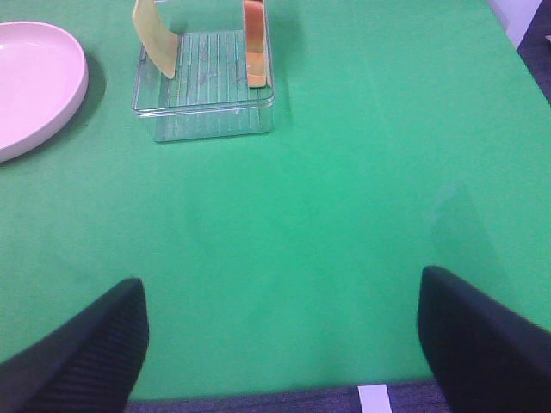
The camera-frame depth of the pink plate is 48 cm.
